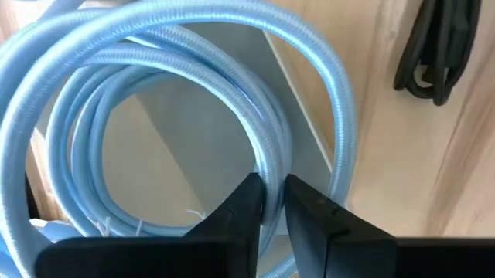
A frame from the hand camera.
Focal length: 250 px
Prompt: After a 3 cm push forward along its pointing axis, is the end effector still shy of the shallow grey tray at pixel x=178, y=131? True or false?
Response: True.

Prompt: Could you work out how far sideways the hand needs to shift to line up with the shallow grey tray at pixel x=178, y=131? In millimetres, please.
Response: 62 mm to the left.

